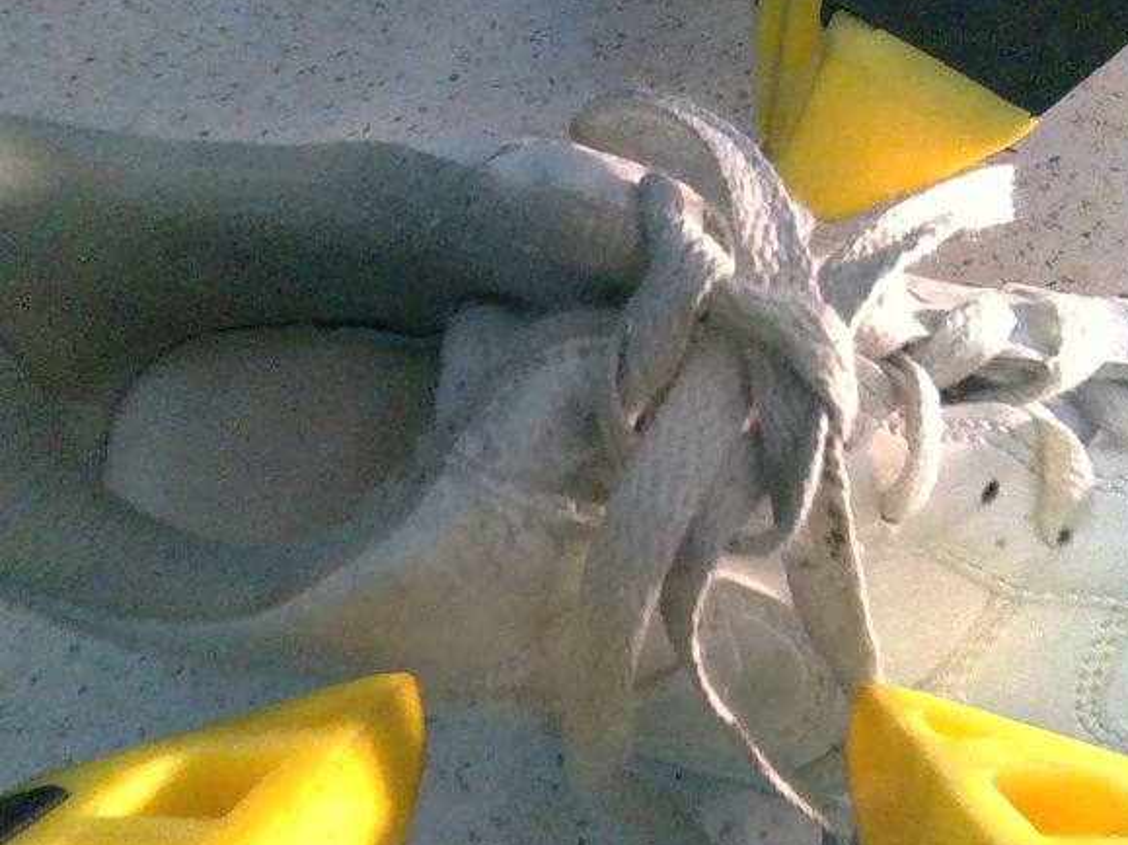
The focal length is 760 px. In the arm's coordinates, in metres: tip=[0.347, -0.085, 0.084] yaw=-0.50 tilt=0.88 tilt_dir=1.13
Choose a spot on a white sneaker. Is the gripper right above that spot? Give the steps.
White sneaker: pixel (577, 454)
Where the gripper would land: (633, 727)
Offset right in the image: about -0.004 m
Offset up in the image: about 0.025 m
Image right, in the arm's axes = (cos(yaw), sin(yaw)) = (cos(-0.50), sin(-0.50)) = (0.878, -0.479)
Image up, in the arm's axes = (-sin(yaw), cos(yaw)) = (0.479, 0.878)
Move = offset right * image right + offset up * image up = -0.004 * (0.878, -0.479) + 0.025 * (0.479, 0.878) = (0.008, 0.024) m
New position = tip + move = (0.347, -0.085) + (0.008, 0.024) = (0.355, -0.061) m
Distance to move = sqrt(0.008^2 + 0.024^2) = 0.025 m
Lined up (within 0.02 m)? 0.025 >= 0.02, so no
